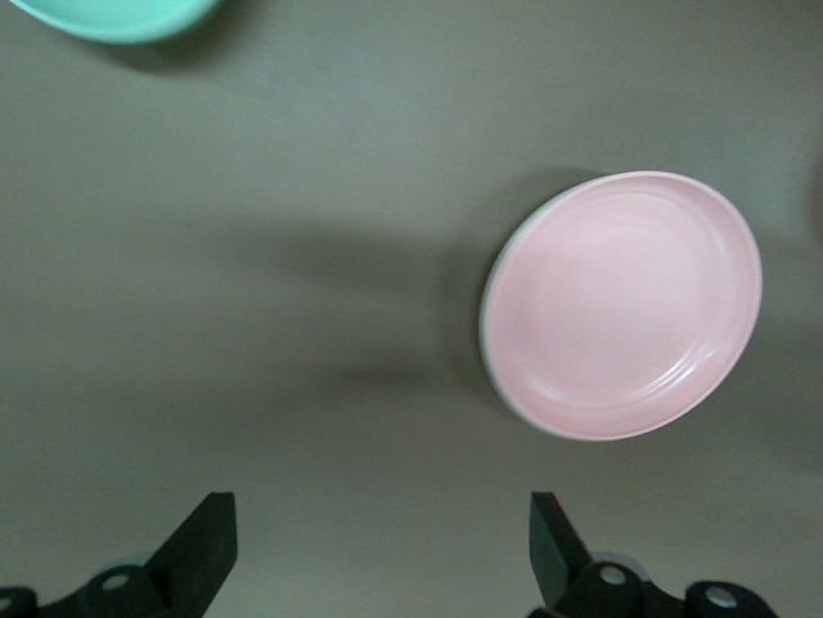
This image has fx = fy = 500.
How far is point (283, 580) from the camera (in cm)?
40.7
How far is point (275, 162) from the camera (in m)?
0.317
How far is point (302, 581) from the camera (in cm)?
41.0
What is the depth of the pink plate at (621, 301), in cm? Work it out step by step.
True size ≈ 19.9 cm
Edges: (621, 174), (621, 437)
Apparent size = 437 - 174 = 263 px
Distance = focal length * true size / apparent size = 500 * 19.9 / 263 = 37.8 cm
